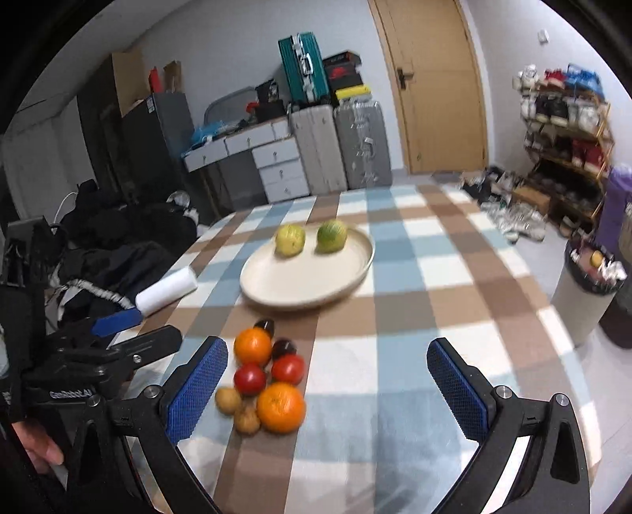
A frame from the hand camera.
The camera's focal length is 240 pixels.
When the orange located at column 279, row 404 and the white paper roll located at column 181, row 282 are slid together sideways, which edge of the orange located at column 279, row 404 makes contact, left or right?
left
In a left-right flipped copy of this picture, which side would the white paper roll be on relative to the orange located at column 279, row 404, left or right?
right
